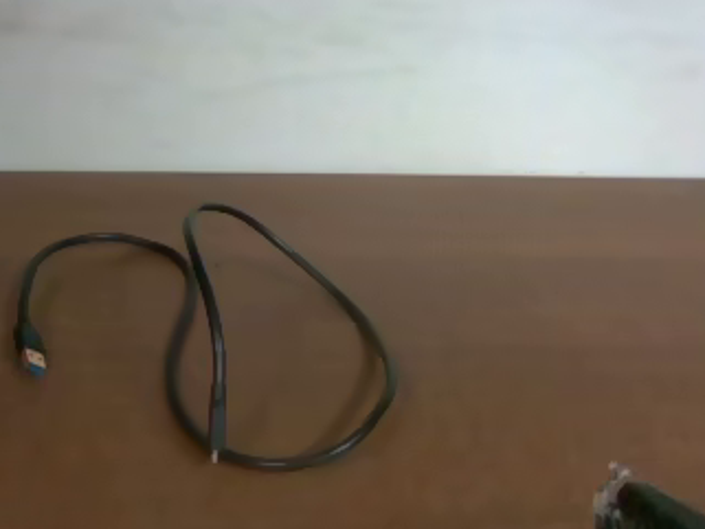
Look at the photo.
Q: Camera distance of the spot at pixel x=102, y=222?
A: 0.52m
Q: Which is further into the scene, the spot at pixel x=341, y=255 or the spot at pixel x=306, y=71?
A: the spot at pixel x=306, y=71
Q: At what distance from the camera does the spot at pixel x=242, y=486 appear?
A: 0.32m
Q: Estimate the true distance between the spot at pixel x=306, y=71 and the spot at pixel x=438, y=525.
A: 0.40m
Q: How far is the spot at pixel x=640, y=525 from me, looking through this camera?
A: 0.09m
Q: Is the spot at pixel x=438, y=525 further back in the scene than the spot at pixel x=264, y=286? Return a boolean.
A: false
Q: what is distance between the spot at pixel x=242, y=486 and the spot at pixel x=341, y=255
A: 0.22m
